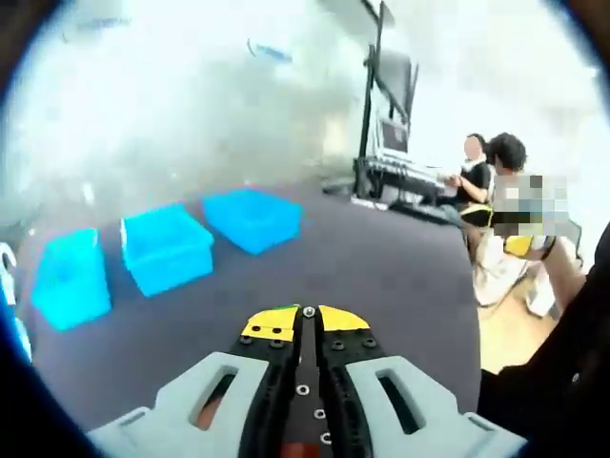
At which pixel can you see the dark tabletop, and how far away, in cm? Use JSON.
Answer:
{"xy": [381, 277], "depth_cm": 27.8}

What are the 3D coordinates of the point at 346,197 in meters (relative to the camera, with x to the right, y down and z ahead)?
(0.123, -0.083, 0.693)

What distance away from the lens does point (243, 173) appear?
67.5cm

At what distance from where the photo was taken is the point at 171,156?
0.434 meters

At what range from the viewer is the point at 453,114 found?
1847 millimetres

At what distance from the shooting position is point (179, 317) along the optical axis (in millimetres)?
163

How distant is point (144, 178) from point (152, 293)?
1.245 ft

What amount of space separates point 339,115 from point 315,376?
1.212 meters

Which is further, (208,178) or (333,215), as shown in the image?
(208,178)

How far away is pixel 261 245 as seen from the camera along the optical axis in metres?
0.308

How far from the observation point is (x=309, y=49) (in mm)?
679

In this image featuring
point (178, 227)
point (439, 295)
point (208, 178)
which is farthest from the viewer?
point (208, 178)

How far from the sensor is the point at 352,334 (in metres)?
0.072

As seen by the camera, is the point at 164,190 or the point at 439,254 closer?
the point at 439,254

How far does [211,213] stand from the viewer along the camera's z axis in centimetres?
35.3

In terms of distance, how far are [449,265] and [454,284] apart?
6.7 centimetres

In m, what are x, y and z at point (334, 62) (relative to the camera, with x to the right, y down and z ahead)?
(0.125, -0.860, 0.848)

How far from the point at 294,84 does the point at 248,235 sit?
728 mm
